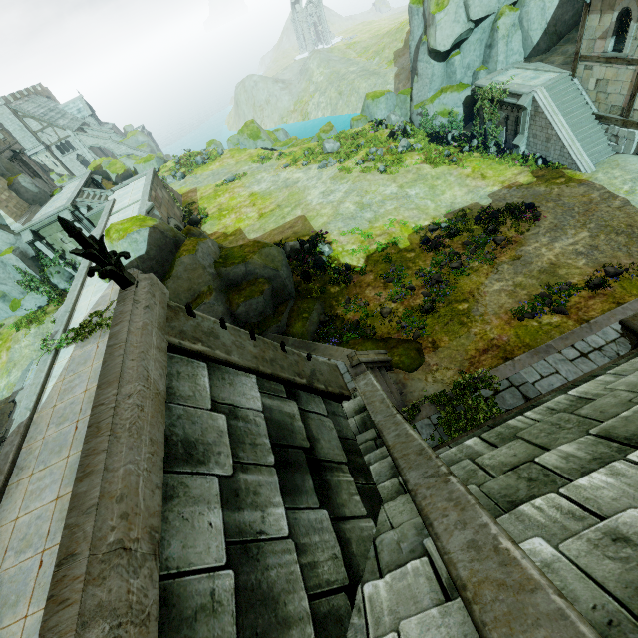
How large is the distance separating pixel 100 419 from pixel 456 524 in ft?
10.7

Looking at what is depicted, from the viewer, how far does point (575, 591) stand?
214cm

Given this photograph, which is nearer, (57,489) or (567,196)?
(57,489)

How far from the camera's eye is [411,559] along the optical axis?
3076 millimetres

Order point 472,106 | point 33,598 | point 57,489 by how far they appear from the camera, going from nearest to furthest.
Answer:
point 33,598
point 57,489
point 472,106

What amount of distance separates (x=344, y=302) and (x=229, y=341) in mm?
14681

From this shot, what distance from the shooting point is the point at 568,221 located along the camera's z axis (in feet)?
56.3

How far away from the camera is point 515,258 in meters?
16.7

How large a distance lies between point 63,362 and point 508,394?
58.6ft

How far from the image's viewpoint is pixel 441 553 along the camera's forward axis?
2789 mm

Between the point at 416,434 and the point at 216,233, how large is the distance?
25.9 m

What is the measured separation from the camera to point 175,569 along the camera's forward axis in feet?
7.04

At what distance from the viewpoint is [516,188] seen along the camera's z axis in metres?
20.3

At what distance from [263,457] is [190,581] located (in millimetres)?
1307

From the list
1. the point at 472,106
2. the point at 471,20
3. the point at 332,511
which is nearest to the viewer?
the point at 332,511

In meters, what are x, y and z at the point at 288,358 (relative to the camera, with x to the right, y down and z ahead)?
(-0.48, 0.62, 5.01)

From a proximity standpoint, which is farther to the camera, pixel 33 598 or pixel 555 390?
pixel 33 598

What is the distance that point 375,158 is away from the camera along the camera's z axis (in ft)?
86.1

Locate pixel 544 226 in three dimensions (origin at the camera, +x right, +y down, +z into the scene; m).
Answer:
(12.38, -5.05, 17.48)

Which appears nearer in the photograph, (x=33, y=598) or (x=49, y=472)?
(x=33, y=598)

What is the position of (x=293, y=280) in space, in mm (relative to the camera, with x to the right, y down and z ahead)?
(-1586, -2395, 19906)

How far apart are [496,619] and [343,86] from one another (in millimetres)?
71834

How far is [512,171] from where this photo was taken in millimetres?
21469
